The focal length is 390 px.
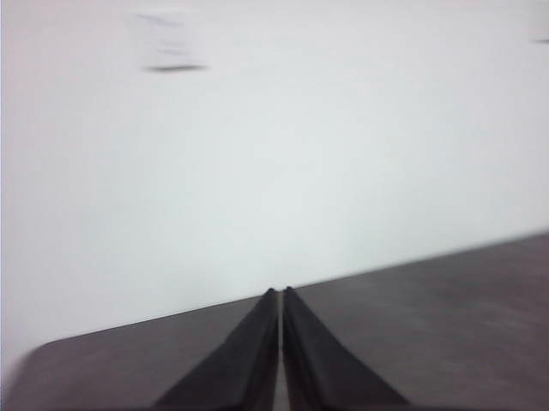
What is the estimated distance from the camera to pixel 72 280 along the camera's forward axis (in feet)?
2.285

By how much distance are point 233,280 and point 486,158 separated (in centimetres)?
64.3

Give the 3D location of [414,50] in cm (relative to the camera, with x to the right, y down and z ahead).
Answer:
(26.8, -31.3, 78.4)

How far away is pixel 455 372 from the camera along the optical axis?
585mm

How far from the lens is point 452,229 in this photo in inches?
36.87

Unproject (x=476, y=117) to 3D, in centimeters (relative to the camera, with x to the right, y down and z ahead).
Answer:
(43.6, -19.8, 87.4)

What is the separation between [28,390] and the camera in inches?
24.01

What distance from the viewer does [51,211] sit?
657 millimetres

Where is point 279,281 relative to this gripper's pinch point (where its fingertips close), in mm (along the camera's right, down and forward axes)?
(-5, 131, 705)

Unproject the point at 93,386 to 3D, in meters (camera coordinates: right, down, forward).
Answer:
(-0.291, 0.282, 0.609)

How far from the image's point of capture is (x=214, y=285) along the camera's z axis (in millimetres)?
783

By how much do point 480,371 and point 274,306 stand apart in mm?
600

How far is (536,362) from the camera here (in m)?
0.589

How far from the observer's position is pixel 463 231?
37.35 inches

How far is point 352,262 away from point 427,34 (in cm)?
49.8

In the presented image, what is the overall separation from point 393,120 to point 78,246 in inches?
25.56

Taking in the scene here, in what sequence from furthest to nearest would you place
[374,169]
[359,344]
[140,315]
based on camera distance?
1. [374,169]
2. [140,315]
3. [359,344]

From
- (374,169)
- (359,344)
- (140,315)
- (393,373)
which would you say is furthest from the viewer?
(374,169)

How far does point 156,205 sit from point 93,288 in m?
0.191

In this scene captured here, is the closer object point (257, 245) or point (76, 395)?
point (76, 395)

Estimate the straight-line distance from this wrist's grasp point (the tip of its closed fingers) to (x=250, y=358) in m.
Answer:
0.043

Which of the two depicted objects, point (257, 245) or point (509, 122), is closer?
point (257, 245)

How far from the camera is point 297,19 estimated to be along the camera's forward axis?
2.291 ft

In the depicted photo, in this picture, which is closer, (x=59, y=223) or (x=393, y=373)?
(x=393, y=373)

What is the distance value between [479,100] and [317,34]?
0.409 metres

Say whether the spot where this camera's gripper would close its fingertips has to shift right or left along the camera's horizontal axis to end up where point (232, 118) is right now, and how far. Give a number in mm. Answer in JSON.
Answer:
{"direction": "left", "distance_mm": 90}

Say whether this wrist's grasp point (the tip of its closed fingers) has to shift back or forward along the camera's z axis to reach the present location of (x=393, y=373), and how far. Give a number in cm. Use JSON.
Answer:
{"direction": "forward", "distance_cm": 46.7}
